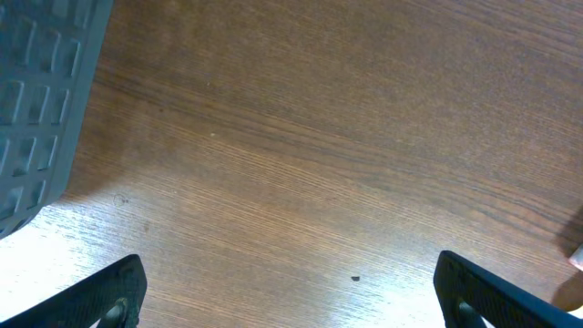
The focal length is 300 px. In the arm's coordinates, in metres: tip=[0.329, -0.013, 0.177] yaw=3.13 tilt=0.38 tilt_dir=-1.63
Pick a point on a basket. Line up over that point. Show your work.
Basket: pixel (36, 109)
Going straight down, the gripper lands at: (286, 185)
Error right in the picture ≈ -0.174 m
Error up in the picture ≈ 0.060 m
Picture right, in the arm's axes = (cos(yaw), sin(yaw)) = (cos(3.13), sin(3.13)) = (-1.000, 0.012)
Picture up, in the arm's axes = (-sin(yaw), cos(yaw)) = (-0.012, -1.000)
Move = error right · picture right + error up · picture up = -0.174 · (-1.000, 0.012) + 0.060 · (-0.012, -1.000) = (0.173, -0.062) m
Goal = tip + move = (0.329, -0.013) + (0.173, -0.062) = (0.502, -0.075) m
Length of the move = √(0.173² + (-0.062)²) = 0.184 m
Lined up before moving (within 0.02 m)? 0.184 ≥ 0.02, so no
